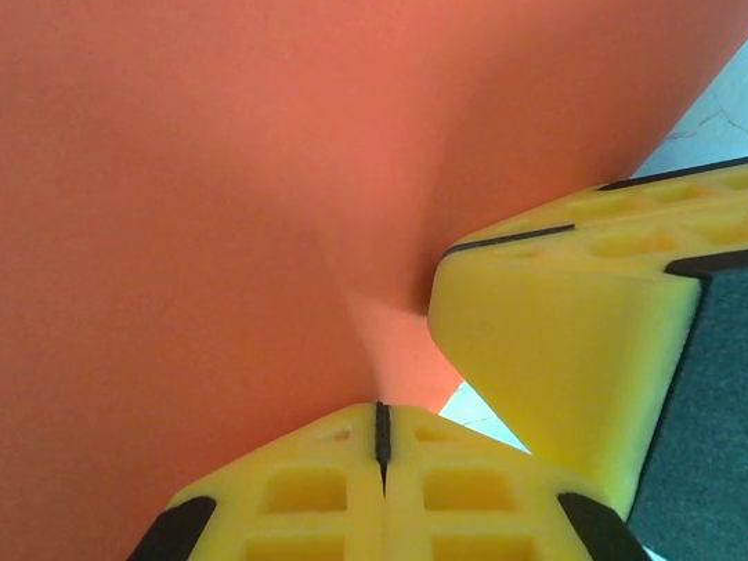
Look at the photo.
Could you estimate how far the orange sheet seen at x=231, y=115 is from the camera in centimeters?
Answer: 7 centimetres.
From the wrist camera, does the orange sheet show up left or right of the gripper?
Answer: Left.
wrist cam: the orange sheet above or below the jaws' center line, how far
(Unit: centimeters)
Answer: 6 centimetres up.
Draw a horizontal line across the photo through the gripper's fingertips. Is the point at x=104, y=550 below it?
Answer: Yes.
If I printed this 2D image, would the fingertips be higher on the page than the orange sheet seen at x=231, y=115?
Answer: No.
